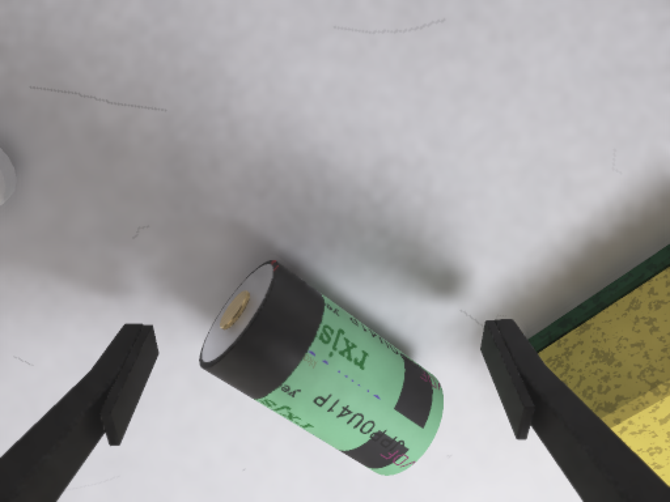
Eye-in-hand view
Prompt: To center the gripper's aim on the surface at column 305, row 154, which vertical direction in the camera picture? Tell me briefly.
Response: Up, as the camera sees it.

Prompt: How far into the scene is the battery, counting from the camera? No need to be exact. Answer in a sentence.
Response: Its depth is about 124 mm.

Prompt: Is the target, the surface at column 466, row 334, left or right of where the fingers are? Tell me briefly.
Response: right

